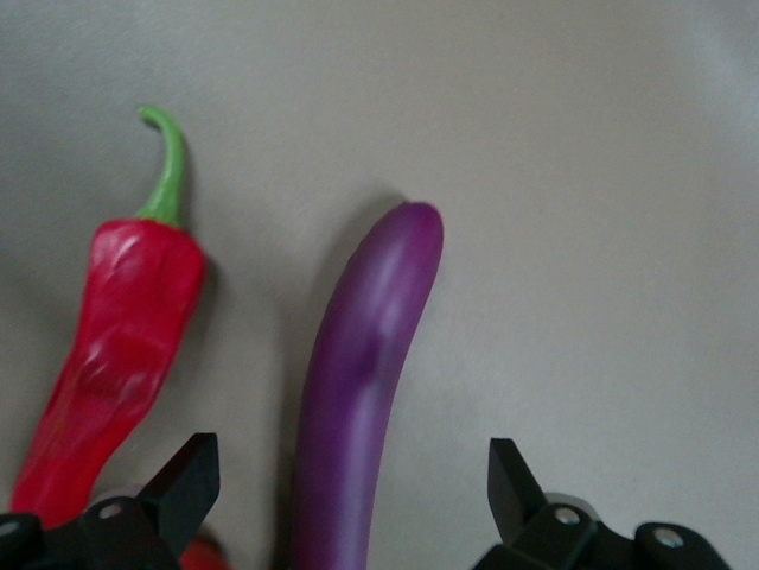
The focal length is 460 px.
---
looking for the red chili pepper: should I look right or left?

Left.

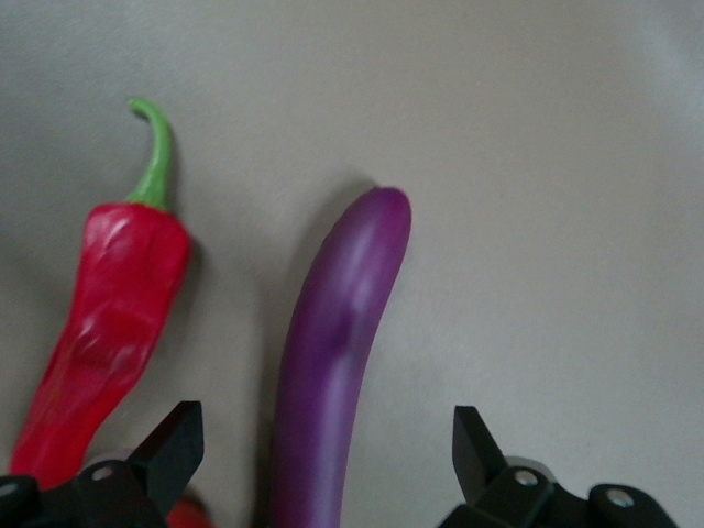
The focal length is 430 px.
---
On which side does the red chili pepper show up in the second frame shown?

Left.

